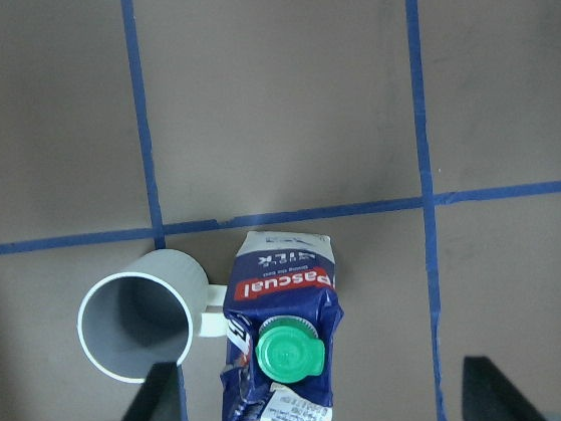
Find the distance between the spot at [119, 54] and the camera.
16.0 inches
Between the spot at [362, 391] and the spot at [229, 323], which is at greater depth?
The spot at [362, 391]
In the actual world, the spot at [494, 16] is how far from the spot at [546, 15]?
1.7 inches
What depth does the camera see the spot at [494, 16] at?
15.4 inches
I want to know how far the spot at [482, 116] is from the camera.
15.8 inches
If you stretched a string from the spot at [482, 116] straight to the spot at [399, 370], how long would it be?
9.5 inches
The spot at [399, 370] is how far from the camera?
17.1 inches
